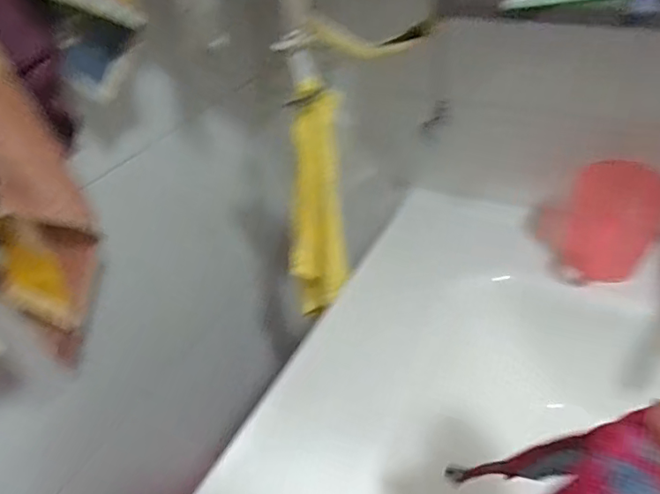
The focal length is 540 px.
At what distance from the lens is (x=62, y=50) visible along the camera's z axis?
0.421 m

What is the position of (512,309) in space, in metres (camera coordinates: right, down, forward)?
(0.192, 0.065, 0.566)

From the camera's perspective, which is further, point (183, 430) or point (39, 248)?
point (183, 430)

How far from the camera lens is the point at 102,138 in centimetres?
53.6

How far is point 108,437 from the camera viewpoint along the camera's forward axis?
2.164 ft

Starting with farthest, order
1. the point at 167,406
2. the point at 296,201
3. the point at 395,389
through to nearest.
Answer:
the point at 167,406 > the point at 296,201 > the point at 395,389

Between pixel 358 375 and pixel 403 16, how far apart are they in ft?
1.116

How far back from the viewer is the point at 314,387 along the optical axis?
0.493 m

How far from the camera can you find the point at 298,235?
589 millimetres

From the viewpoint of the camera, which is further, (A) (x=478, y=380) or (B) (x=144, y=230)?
(B) (x=144, y=230)

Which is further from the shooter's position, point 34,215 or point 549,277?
point 549,277

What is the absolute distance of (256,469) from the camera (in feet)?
1.408

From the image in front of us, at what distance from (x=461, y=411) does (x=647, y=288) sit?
0.788 ft

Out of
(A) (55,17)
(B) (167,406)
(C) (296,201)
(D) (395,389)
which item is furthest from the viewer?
(B) (167,406)

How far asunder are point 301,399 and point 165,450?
1.212 feet

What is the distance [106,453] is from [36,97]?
45.1 cm

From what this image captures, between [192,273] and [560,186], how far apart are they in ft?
1.542

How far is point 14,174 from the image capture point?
15.36 inches

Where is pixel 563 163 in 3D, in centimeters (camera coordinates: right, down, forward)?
(26.0, -9.3, 59.9)

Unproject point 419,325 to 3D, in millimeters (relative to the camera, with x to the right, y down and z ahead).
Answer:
(93, 82, 558)

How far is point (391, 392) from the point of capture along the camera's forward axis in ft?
1.673

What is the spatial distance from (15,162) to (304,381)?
29.4cm

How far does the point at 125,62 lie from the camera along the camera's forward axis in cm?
46.3
